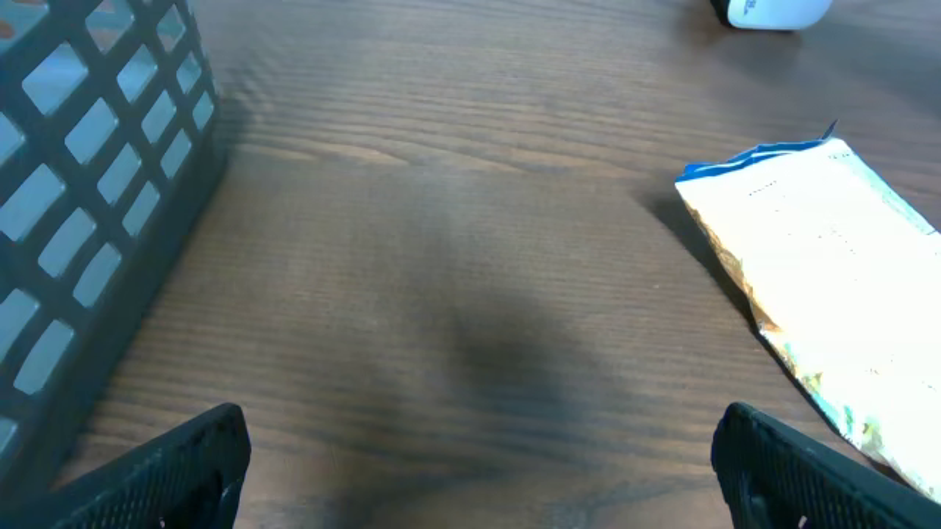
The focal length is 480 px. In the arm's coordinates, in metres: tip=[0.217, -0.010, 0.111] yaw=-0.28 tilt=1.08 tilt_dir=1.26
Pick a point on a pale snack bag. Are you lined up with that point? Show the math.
Pale snack bag: pixel (828, 249)
Going straight down, the gripper lands at: (455, 520)
Offset right in the image ≈ 0.196 m
Offset up in the image ≈ 0.127 m
Image right, in the arm's axes = (cos(yaw), sin(yaw)) = (cos(-0.28), sin(-0.28)) = (0.961, -0.276)
Image up, in the arm's axes = (-sin(yaw), cos(yaw)) = (0.276, 0.961)
Move = offset right * image right + offset up * image up = 0.196 * (0.961, -0.276) + 0.127 * (0.276, 0.961) = (0.223, 0.068) m
New position = tip + move = (0.217, -0.010) + (0.223, 0.068) = (0.440, 0.058) m
Distance to move = sqrt(0.223^2 + 0.068^2) = 0.233 m
Lined up (within 0.02 m)? 0.233 >= 0.02, so no
